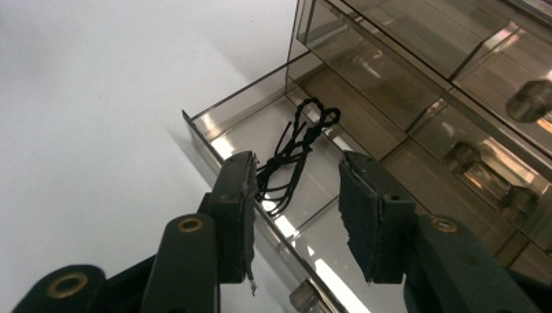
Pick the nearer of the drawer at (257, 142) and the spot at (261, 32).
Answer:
The drawer at (257, 142)
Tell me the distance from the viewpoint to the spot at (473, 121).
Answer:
~11.2 cm
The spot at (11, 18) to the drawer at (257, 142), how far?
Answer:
~20.4 cm
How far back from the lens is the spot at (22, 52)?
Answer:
~19.8 cm
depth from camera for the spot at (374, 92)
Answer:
~14.6 cm
